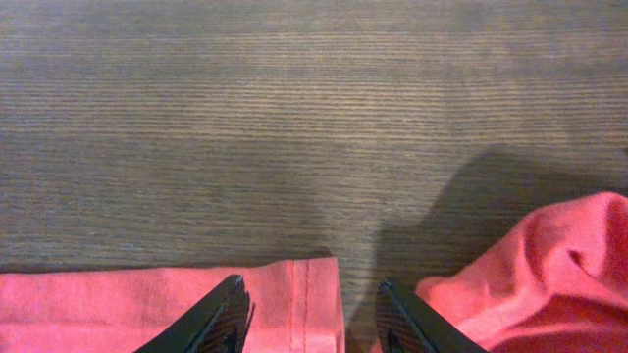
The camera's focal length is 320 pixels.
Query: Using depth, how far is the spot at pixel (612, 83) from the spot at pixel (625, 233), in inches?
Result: 4.1 inches
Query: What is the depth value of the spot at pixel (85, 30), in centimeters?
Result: 18.1 centimeters
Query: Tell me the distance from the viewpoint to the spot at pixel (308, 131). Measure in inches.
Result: 6.3 inches
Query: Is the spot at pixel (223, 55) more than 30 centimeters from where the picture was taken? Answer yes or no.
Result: no
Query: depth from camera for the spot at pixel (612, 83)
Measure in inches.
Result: 6.7 inches
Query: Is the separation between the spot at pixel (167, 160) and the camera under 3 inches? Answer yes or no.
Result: no
